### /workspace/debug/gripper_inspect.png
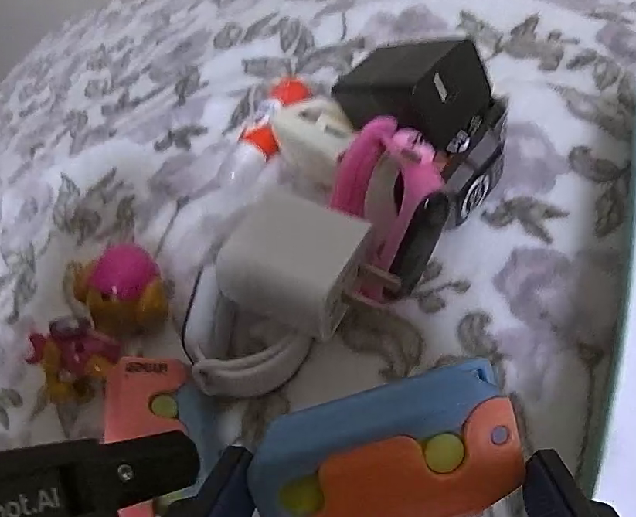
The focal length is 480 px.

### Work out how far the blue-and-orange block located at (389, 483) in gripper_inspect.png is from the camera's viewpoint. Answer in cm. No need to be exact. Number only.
10

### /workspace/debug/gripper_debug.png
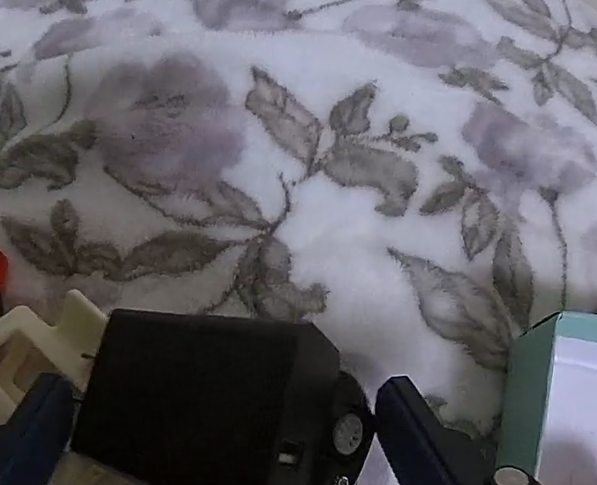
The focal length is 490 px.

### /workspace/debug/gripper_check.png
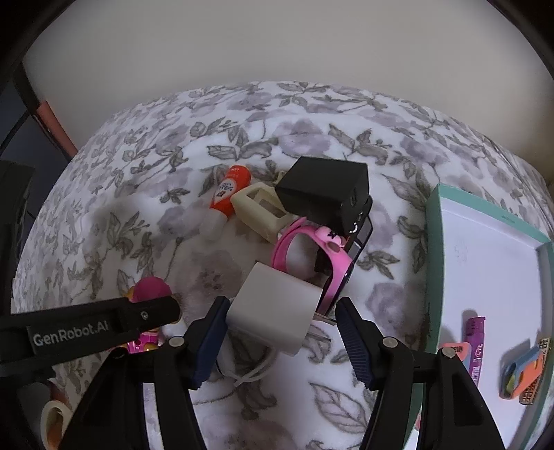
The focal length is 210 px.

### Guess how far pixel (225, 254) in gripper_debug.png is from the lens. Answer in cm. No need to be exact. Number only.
16

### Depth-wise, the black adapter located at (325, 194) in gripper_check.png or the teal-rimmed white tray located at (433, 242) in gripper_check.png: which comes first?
black adapter

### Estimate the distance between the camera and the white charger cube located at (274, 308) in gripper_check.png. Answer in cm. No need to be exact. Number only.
10

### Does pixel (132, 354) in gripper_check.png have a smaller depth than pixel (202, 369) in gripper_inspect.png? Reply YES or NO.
YES

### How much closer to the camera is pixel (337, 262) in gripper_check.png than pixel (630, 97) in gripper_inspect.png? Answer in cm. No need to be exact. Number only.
9

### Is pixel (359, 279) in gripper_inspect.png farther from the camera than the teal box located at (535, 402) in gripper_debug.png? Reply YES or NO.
YES

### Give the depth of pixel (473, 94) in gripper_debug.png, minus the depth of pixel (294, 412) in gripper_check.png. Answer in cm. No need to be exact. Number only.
9

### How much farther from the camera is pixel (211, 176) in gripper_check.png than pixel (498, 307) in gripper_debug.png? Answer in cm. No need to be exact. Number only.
5

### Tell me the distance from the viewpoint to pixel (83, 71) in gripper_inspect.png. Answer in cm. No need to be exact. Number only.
46

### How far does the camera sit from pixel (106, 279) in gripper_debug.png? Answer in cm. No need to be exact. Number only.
15

